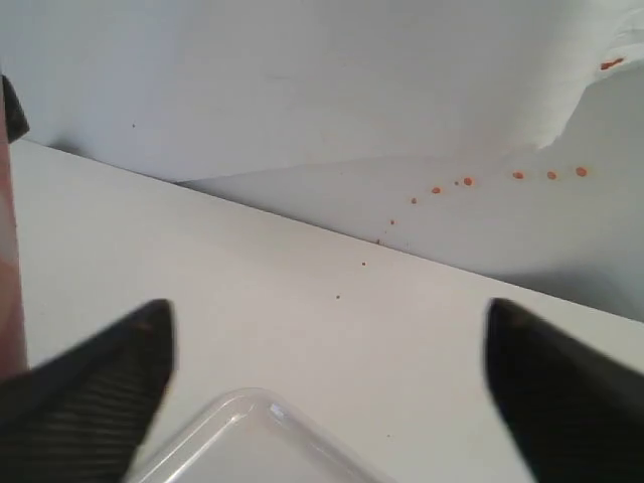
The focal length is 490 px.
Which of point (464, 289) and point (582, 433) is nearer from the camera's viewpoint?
point (582, 433)

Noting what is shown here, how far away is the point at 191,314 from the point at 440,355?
0.676 ft

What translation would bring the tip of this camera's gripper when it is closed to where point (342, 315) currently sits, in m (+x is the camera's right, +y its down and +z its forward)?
(0.016, 0.047, 0.303)

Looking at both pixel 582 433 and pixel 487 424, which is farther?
pixel 487 424

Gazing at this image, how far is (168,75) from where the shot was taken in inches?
19.50

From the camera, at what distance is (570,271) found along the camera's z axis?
0.437 metres

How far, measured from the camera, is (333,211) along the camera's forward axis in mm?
507

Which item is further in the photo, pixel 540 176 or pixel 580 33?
pixel 540 176

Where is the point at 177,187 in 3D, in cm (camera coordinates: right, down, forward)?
(-16.7, -3.9, 57.8)

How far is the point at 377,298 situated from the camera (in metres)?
0.441

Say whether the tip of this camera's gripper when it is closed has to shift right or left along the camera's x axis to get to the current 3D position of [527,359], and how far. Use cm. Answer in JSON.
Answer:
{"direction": "right", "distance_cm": 3.9}

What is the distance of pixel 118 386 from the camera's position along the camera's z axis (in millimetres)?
94

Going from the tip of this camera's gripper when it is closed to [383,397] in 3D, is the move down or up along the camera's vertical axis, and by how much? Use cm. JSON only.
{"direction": "down", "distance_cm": 9.4}

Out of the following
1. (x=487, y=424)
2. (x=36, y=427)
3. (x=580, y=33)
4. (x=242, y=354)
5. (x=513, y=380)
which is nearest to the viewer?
(x=36, y=427)

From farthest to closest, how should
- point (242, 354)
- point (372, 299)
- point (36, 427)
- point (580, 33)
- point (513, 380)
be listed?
1. point (372, 299)
2. point (242, 354)
3. point (580, 33)
4. point (513, 380)
5. point (36, 427)

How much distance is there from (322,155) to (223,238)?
133mm

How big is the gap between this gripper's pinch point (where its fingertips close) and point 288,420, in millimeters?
240

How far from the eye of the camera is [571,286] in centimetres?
44.6

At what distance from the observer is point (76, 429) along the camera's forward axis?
0.259 ft

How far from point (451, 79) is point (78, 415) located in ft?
1.091

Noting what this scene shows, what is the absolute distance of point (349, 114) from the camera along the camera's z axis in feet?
1.413

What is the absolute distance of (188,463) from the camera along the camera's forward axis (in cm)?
31.2

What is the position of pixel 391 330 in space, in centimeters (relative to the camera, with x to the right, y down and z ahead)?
(5.8, 9.1, 41.1)

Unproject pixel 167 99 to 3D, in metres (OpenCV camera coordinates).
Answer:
(-0.159, -0.126, 0.514)

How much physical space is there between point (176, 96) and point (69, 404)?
0.469 m

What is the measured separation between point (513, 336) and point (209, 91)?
0.434 metres

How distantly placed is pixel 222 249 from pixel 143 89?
0.622ft
